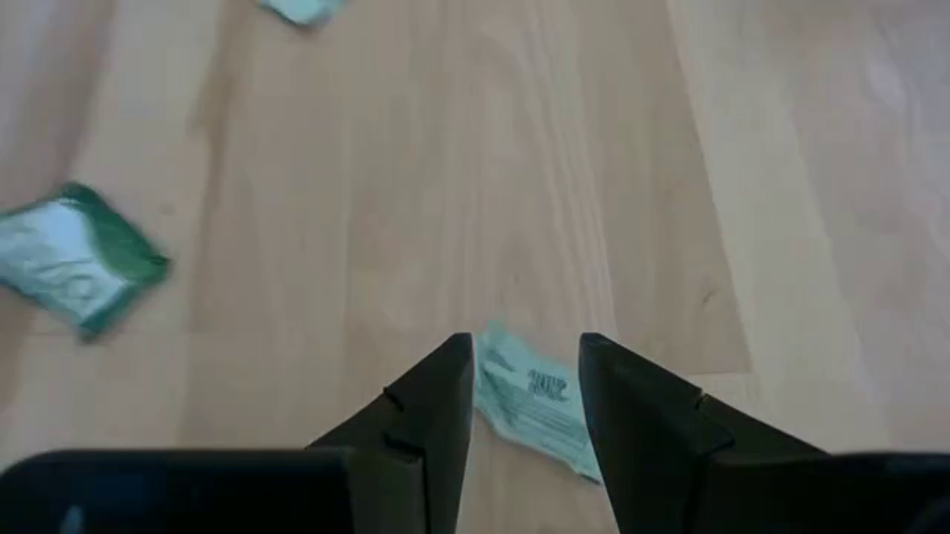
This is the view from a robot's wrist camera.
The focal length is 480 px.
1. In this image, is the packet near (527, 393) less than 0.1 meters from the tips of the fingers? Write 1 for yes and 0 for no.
1
